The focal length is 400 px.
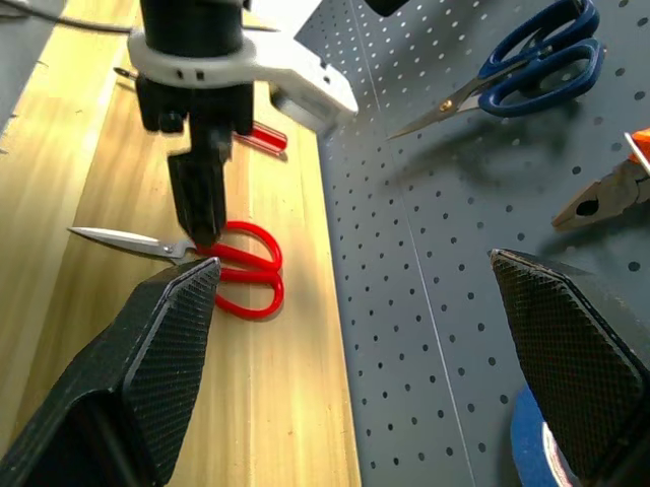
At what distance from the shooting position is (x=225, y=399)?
10.89 inches

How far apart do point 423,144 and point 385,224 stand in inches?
3.22

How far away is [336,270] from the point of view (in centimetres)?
41.8

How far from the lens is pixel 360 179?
431mm

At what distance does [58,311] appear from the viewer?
0.235 metres

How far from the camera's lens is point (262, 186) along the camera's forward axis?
0.411m

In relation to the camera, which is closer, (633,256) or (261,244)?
(633,256)

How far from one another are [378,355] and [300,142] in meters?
0.281

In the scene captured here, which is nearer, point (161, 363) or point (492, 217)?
point (161, 363)

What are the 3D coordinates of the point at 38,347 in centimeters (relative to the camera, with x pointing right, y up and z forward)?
(-15.8, -6.0, 22.0)

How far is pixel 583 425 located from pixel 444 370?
0.769 ft

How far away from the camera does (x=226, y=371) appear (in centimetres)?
28.7

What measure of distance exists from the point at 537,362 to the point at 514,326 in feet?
0.040

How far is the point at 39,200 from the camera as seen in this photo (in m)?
0.256

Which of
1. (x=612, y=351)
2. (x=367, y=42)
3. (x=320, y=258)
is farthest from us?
(x=367, y=42)

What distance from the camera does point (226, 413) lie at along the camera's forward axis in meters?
0.272

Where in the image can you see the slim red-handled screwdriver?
(260,138)

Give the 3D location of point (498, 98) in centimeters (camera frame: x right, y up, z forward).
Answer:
(12.6, 10.1, 28.2)
